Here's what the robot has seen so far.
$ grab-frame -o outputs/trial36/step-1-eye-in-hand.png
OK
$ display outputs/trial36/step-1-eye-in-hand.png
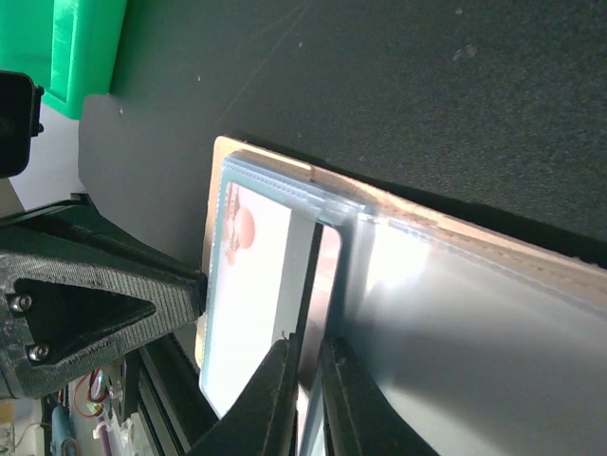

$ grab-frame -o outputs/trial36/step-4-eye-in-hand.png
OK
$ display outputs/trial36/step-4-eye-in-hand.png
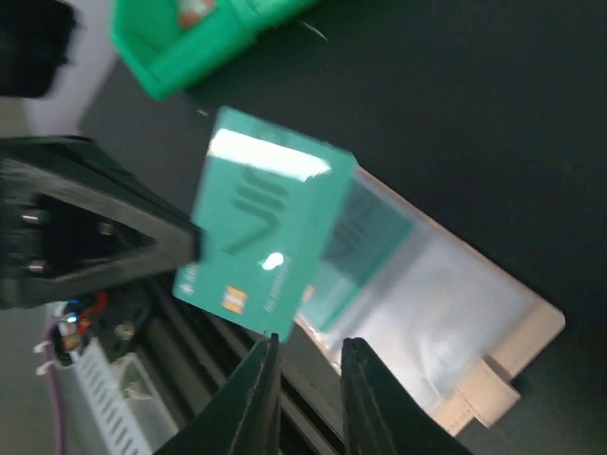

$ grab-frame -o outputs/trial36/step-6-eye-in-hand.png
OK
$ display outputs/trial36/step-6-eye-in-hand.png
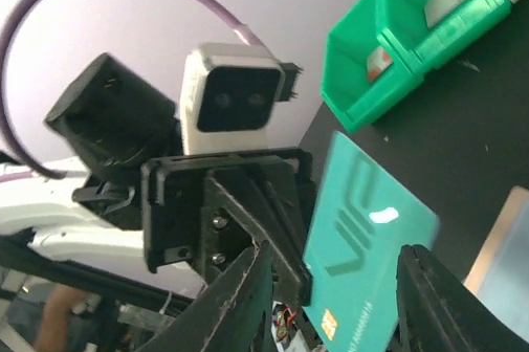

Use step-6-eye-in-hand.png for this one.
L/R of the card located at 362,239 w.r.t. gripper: Right
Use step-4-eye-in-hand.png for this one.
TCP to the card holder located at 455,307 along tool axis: 8.3 centimetres
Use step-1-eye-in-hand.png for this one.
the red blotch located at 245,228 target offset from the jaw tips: Left by 2.0 centimetres / up by 2.2 centimetres / forward by 3.2 centimetres
